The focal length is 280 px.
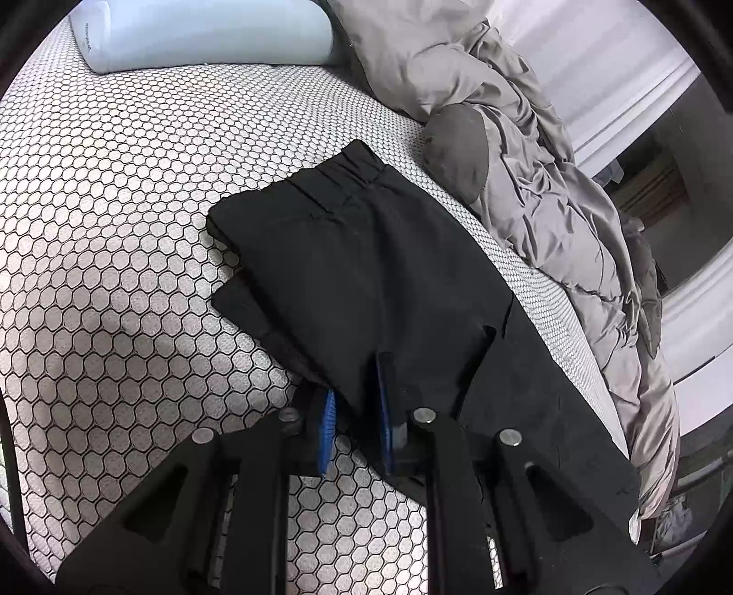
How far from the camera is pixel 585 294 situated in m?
0.488

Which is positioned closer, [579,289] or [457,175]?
[457,175]

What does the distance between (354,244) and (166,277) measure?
0.102 meters

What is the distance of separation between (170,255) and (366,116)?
348 mm

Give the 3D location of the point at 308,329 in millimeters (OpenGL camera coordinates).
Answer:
(-21, -16, -121)

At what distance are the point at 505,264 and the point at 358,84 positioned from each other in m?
0.385

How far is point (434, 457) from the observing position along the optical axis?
0.061m

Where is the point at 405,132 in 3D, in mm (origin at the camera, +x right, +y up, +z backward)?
(77, 248, -385)

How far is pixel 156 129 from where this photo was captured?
14.1 centimetres

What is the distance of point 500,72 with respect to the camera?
0.394m

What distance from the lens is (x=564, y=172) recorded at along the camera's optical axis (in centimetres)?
50.7

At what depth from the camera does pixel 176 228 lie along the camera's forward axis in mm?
126

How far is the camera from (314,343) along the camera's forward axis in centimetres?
11.9

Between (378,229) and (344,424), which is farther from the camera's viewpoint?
(378,229)

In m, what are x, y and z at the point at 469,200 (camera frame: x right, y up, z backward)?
(0.152, 0.124, -0.346)

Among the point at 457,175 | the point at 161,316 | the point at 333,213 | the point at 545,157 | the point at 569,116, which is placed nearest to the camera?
the point at 161,316

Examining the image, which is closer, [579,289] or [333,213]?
[333,213]

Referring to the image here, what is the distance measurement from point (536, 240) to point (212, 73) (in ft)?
1.719

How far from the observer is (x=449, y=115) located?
0.348 m

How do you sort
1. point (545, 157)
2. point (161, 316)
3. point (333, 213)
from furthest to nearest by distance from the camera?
point (545, 157) → point (333, 213) → point (161, 316)

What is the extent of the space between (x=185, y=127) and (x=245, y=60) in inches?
7.51

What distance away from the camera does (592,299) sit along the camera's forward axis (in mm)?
484

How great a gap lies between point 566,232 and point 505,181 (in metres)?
0.201
